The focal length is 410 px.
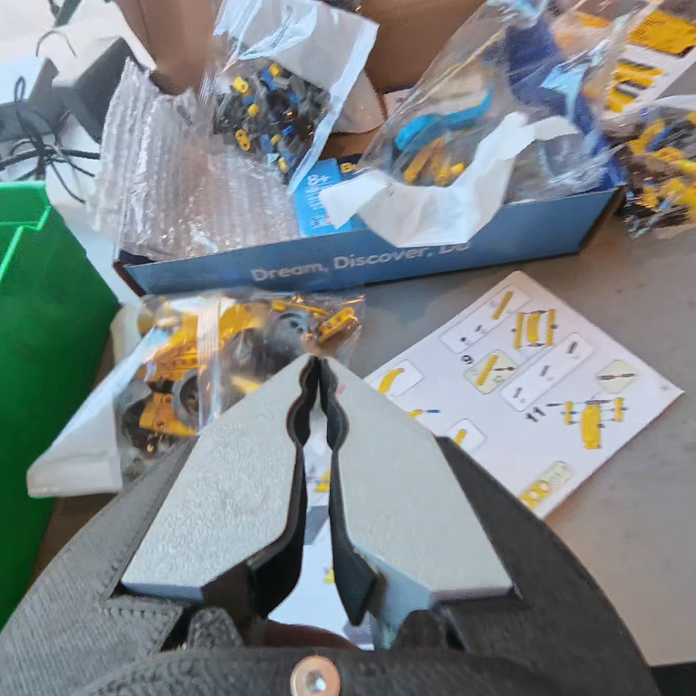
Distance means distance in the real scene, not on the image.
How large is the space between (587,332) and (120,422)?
0.294 m

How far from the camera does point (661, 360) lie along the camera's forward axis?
272 mm

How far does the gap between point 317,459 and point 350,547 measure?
18.1 centimetres

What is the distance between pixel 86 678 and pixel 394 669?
4.0 centimetres

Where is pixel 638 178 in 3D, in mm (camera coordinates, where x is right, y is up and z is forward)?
(204, 115, 325)

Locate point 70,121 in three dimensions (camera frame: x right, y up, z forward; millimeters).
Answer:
(-303, 240, 458)

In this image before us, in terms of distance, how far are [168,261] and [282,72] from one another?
185 millimetres

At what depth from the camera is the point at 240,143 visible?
0.380 metres

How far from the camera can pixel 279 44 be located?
1.084 ft

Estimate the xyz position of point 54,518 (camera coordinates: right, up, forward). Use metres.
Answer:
(-0.196, -0.114, 0.245)

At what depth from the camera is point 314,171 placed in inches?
14.52

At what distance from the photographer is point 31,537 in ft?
0.752

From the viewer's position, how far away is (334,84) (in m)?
0.340

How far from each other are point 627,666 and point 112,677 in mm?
67

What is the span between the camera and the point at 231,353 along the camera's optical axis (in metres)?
0.234

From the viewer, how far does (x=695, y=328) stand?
28.1 cm

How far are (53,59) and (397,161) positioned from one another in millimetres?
451

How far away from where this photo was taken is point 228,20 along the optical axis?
34.5 cm
